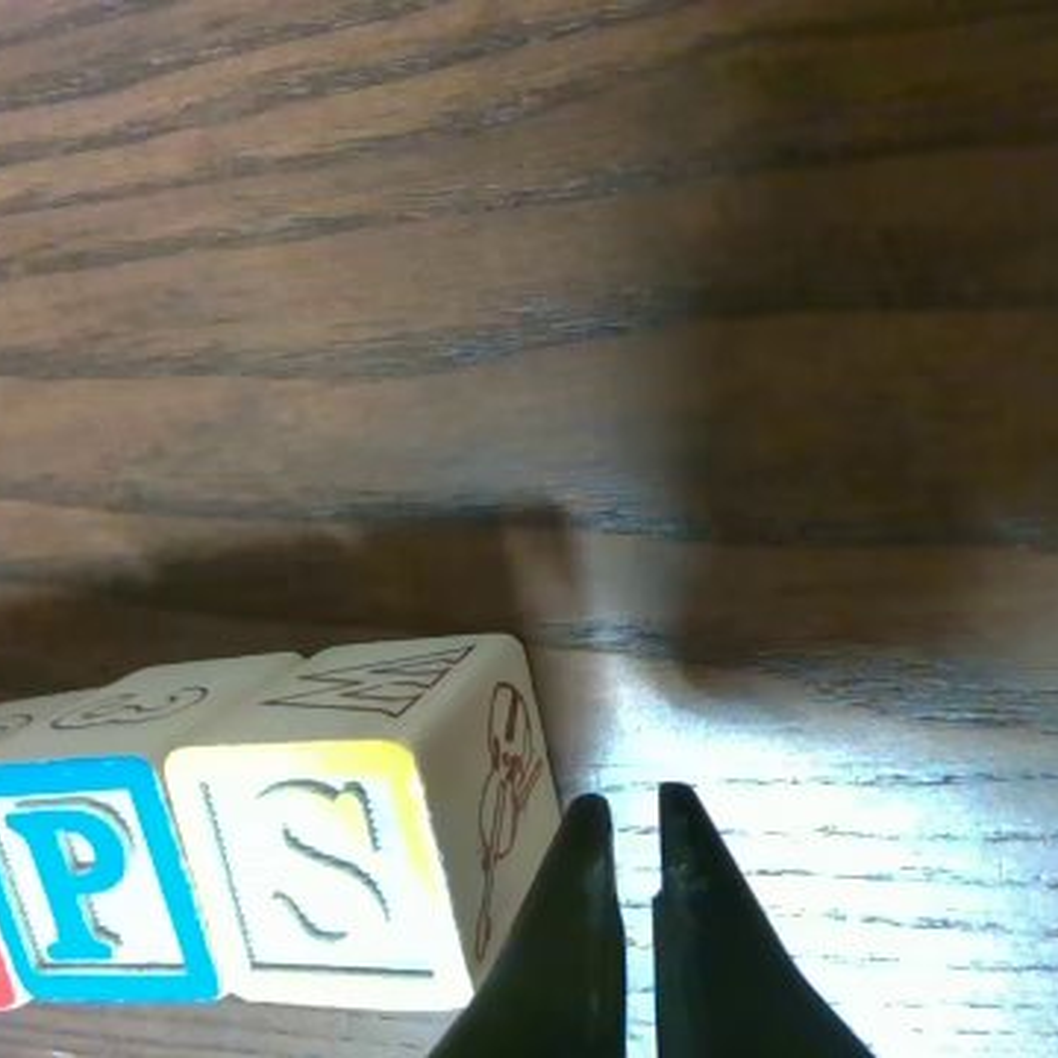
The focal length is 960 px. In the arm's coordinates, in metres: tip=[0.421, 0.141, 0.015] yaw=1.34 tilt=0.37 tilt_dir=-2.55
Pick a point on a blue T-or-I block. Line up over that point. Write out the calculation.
Blue T-or-I block: pixel (66, 821)
Going straight down, the gripper lands at: (659, 778)
Error right in the image: about -0.059 m
Error up in the image: about 0.001 m
Image right, in the arm's axes = (cos(yaw), sin(yaw)) = (cos(1.34), sin(1.34)) = (0.229, 0.973)
Image up, in the arm's axes = (-sin(yaw), cos(yaw)) = (-0.973, 0.229)
Move = error right * image right + error up * image up = -0.059 * (0.229, 0.973) + 0.001 * (-0.973, 0.229) = (-0.014, -0.057) m
Goal = tip + move = (0.421, 0.141) + (-0.014, -0.057) = (0.407, 0.084) m
Distance to move = sqrt((-0.014)^2 + (-0.057)^2) = 0.059 m
Lined up before moving (within 0.02 m)? 0.059 >= 0.02, so no
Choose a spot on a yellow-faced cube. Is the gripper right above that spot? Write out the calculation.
Yellow-faced cube: pixel (365, 797)
Going straight down, the gripper lands at: (659, 778)
Error right in the image: about -0.022 m
Error up in the image: about 0.008 m
Image right, in the arm's axes = (cos(yaw), sin(yaw)) = (cos(1.34), sin(1.34)) = (0.229, 0.973)
Image up, in the arm's axes = (-sin(yaw), cos(yaw)) = (-0.973, 0.229)
Move = error right * image right + error up * image up = -0.022 * (0.229, 0.973) + 0.008 * (-0.973, 0.229) = (-0.013, -0.020) m
Goal = tip + move = (0.421, 0.141) + (-0.013, -0.020) = (0.408, 0.121) m
Distance to move = sqrt((-0.013)^2 + (-0.020)^2) = 0.024 m
Lined up (within 0.02 m)? 0.024 >= 0.02, so no
